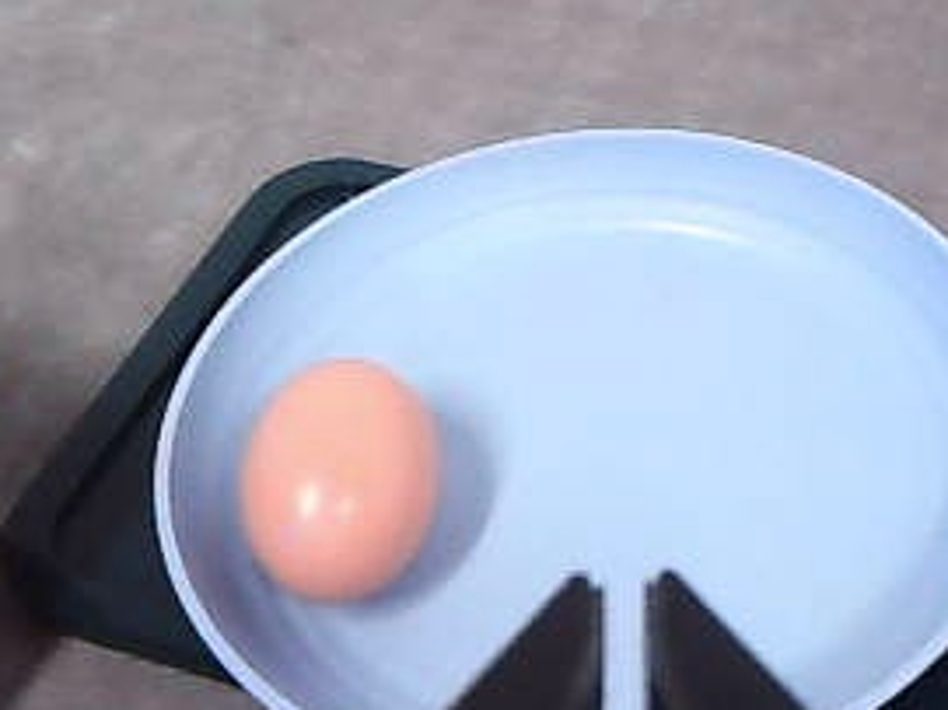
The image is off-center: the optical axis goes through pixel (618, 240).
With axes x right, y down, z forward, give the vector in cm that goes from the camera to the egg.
(-5.8, 4.4, 33.7)
